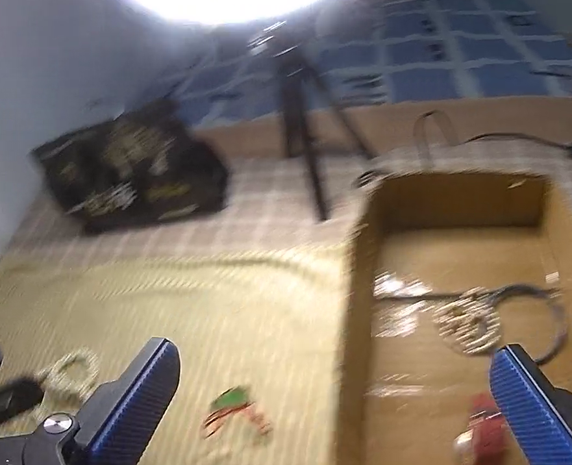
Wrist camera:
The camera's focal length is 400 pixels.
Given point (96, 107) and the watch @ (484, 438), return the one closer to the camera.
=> the watch @ (484, 438)
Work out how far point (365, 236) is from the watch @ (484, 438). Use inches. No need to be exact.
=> Roughly 7 in.
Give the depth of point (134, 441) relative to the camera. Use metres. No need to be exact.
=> About 0.08 m.
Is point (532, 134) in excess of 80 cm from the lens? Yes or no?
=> no
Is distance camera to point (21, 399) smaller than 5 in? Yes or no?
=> no
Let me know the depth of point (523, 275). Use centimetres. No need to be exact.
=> Maybe 30 cm.
